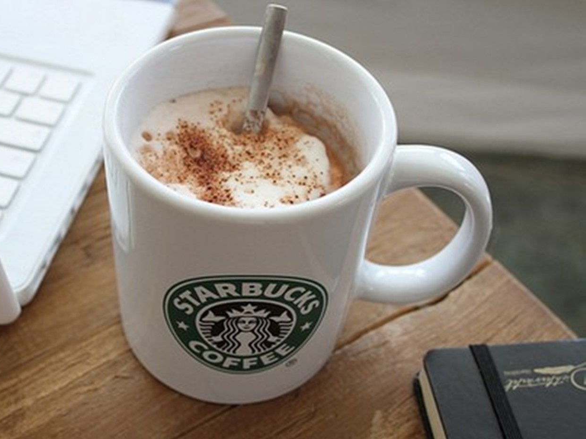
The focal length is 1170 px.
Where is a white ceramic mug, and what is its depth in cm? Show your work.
Location: (264, 259)
Endpoints: (136, 355), (389, 105)
Size in the image = √((389 − 136)² + (355 − 105)²) = 356 px
True size ≈ 10.9 cm
Distance = focal length × true size / size in the image = 1170 × 10.9 / 356 = 35.8 cm
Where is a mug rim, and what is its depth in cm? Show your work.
Location: (247, 213)
Endpoints: (103, 124), (393, 148)
Size in the image = √((393 − 103)² + (148 − 124)²) = 291 px
True size ≈ 8.4 cm
Distance = focal length × true size / size in the image = 1170 × 8.4 / 291 = 33.8 cm
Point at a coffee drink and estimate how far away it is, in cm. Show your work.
Location: (234, 155)
Endpoints: (136, 134), (352, 175)
Size in the image = √((352 − 136)² + (175 − 134)²) = 220 px
True size ≈ 7.0 cm
Distance = focal length × true size / size in the image = 1170 × 7.0 / 220 = 37.2 cm
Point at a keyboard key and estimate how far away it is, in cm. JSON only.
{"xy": [15, 134], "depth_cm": 45.2}
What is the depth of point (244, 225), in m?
0.328
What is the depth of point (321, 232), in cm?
33.8
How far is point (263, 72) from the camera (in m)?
0.376
